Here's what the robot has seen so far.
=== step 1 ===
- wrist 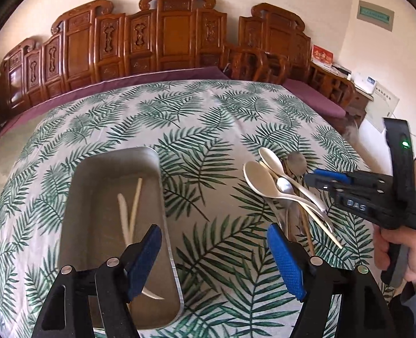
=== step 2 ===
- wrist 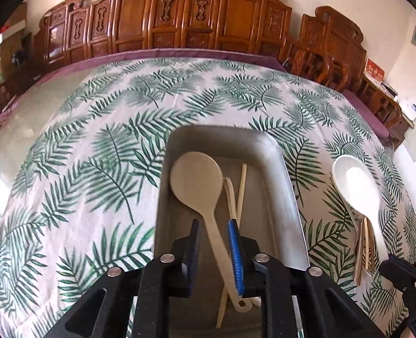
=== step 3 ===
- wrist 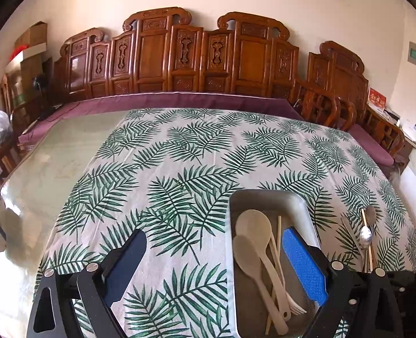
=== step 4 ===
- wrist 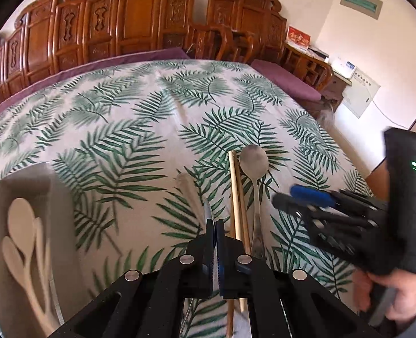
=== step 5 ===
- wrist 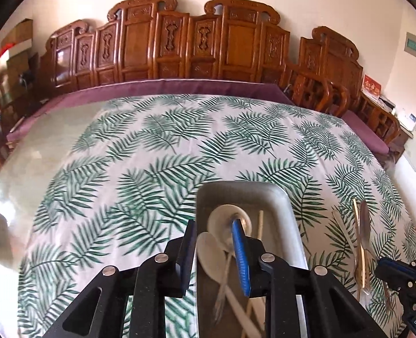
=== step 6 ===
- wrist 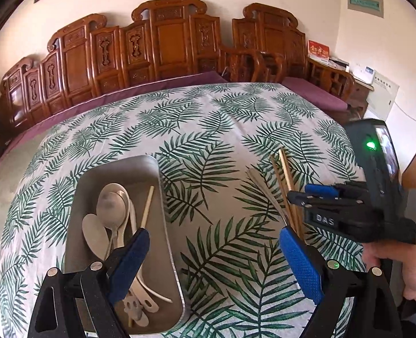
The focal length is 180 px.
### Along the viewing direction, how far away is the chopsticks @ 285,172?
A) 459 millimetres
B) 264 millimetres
B

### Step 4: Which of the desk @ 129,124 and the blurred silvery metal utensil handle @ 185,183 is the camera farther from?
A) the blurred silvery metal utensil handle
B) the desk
B

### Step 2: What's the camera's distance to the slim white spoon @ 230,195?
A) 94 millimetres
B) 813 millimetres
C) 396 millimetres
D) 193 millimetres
D

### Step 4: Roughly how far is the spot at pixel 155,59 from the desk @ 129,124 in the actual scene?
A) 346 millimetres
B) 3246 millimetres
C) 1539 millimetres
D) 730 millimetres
D

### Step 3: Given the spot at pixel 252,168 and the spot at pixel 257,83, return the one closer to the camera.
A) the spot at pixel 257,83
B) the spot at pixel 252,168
B

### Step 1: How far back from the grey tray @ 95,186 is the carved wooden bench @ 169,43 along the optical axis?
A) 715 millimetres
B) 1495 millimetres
A

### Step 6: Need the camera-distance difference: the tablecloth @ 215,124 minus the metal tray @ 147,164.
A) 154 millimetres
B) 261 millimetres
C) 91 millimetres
A

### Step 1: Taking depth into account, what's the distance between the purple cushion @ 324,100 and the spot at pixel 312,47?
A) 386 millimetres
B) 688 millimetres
B

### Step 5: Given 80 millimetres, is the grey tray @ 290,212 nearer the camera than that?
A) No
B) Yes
A

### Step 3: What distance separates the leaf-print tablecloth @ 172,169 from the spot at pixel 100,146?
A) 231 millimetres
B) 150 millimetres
A

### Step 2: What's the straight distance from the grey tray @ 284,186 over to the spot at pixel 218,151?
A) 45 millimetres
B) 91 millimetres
B

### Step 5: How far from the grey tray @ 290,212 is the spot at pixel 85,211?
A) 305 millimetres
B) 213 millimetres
A

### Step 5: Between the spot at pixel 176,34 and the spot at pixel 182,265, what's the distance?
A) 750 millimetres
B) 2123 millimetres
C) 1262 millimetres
C

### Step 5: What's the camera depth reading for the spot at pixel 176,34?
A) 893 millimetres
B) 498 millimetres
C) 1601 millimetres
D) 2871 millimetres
A

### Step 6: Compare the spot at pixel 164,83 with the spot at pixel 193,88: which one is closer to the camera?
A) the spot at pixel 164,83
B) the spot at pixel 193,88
B

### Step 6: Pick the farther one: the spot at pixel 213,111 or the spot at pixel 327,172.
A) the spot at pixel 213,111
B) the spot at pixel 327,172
A

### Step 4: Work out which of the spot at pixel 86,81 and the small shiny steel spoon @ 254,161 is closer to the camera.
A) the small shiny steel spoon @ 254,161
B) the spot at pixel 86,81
A

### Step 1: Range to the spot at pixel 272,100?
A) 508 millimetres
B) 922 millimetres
A

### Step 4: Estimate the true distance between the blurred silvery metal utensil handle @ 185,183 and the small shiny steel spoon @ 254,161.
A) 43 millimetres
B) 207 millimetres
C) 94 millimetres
C

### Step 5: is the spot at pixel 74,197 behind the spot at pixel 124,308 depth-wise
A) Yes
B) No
A

